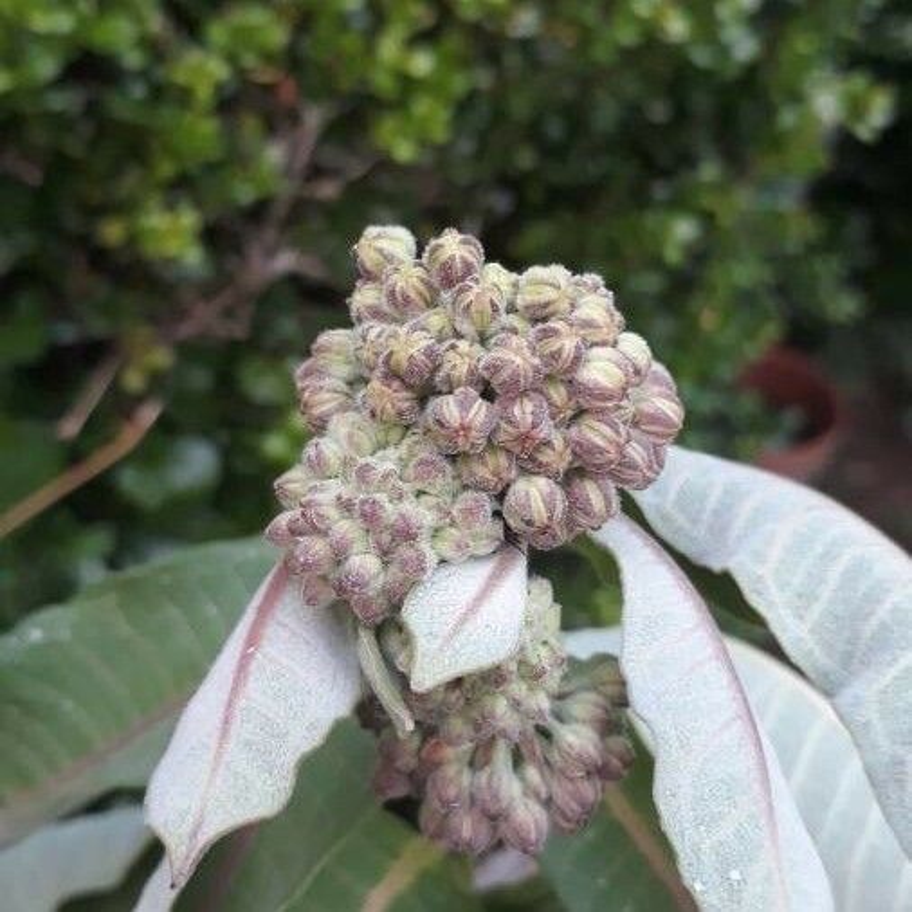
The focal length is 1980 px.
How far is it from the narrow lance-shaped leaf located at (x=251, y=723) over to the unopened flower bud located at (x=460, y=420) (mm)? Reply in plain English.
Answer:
About 47 mm, straight-line.
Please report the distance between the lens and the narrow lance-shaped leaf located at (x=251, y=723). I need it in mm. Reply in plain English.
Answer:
Approximately 251 mm.
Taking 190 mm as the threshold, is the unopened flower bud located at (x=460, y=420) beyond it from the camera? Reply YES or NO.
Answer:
YES
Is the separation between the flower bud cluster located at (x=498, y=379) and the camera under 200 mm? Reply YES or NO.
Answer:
NO
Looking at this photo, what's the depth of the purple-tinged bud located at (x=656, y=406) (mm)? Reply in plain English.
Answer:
Estimated at 268 mm.
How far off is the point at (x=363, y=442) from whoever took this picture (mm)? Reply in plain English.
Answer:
Depth: 262 mm.
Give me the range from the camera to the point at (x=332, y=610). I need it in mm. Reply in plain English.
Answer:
That's 268 mm.
